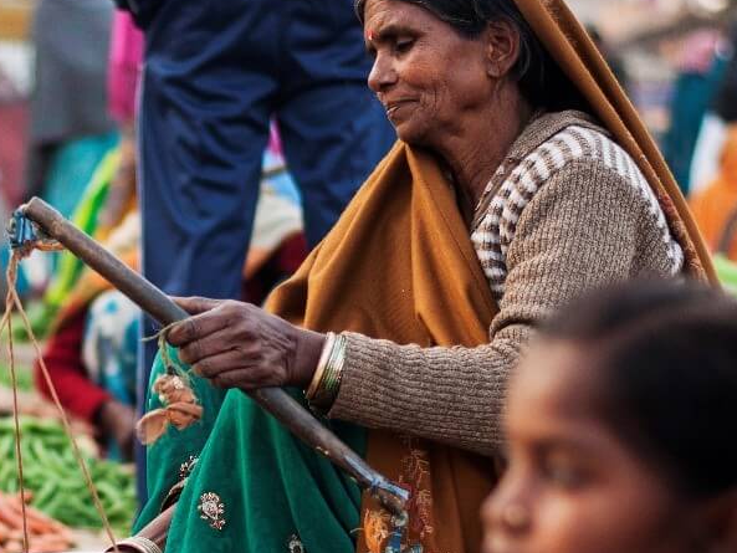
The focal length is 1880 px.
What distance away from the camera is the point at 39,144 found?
10.1 metres

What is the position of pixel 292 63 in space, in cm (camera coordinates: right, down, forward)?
(-19, -54, 481)

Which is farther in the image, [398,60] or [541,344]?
[398,60]

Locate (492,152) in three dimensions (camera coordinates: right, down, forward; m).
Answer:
(0.21, -0.21, 3.28)

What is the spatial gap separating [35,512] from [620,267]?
2.94 m

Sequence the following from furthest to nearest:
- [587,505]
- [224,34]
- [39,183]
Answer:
[39,183], [224,34], [587,505]

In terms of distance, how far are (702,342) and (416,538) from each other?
153 centimetres

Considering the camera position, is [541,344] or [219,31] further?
[219,31]

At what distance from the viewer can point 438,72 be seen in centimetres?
321

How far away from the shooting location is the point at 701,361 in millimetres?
1539

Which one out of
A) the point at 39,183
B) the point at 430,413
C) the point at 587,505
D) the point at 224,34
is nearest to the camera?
the point at 587,505

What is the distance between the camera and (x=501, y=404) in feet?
9.73

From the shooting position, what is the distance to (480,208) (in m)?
3.25

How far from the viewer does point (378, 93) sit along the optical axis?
3.28 meters

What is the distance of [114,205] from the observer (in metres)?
6.74

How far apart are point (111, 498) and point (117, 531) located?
23 centimetres

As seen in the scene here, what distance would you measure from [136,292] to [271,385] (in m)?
0.26

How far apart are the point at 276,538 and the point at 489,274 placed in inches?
22.7

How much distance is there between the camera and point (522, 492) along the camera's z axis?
157cm

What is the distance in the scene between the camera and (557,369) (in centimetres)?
155

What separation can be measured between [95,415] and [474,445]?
340cm

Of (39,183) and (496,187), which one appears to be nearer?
(496,187)

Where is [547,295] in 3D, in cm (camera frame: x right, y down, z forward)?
(28, 3, 301)
